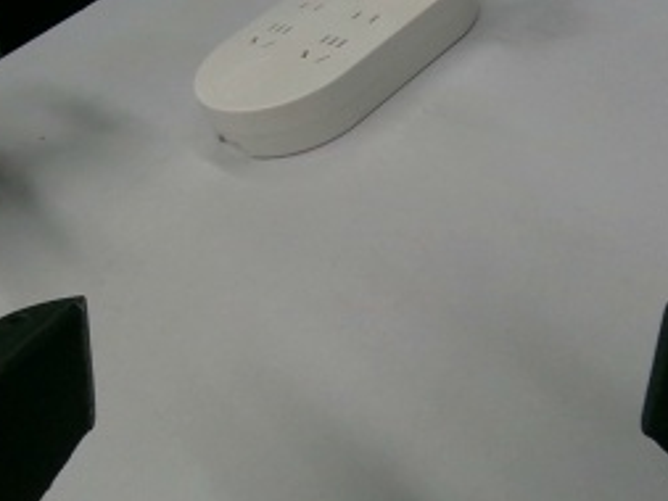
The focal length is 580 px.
### The point at (347, 396) is how far from the point at (275, 238) in mm? Return JSON.
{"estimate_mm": 88}

### Report the depth value at the point at (434, 483). Report lengths in mm. Return JSON.
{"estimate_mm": 165}

### I'm trying to figure out if the point at (56, 177) or the point at (347, 396) is closer to the camera. Which? Return JSON.
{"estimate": "point at (347, 396)"}

### Who is nearer to the camera, the point at (275, 238) or the point at (249, 346)? Return JSON.
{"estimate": "point at (249, 346)"}

### i need the depth for the point at (386, 270)
Report lengths in mm. Return JSON.
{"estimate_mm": 225}

### What's the distance from my viewpoint to the point at (186, 61) in mm? Return JSON.
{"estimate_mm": 401}

